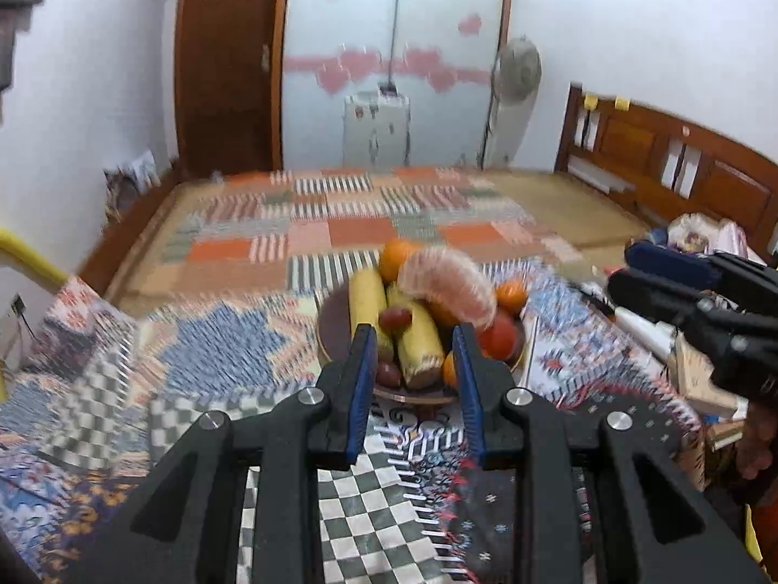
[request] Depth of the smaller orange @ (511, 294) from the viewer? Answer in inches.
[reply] 12.3
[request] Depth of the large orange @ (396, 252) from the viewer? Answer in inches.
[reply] 13.1
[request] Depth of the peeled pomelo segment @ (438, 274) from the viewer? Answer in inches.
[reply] 11.0
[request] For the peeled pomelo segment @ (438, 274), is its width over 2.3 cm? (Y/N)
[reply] Y
